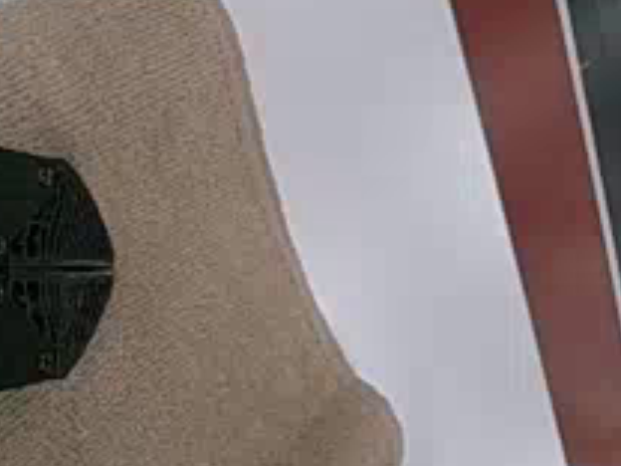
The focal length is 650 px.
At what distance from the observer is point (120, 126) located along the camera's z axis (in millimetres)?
204

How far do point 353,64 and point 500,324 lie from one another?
19.7cm

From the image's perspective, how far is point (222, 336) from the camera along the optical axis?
224mm

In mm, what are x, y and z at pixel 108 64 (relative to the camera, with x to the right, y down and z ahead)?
(-63, -52, 205)

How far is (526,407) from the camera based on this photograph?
436mm

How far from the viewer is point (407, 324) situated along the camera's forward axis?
34.0cm

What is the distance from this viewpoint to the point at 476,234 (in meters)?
0.396

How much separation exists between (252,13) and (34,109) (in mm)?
118

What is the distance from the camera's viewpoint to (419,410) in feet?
1.130

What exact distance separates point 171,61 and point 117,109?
0.099 feet

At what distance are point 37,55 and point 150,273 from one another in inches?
2.80

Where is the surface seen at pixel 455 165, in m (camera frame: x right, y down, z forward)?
(0.086, -0.039, 0.383)

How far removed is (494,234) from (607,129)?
2833mm

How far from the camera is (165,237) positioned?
210 mm

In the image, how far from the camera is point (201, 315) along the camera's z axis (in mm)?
218

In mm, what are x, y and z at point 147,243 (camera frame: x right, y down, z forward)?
(-51, 4, 204)

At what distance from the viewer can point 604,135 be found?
2875mm

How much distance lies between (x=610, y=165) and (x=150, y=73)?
307.6 cm

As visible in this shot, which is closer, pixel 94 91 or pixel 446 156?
pixel 94 91

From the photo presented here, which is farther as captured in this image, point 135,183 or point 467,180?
point 467,180

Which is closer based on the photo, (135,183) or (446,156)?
(135,183)
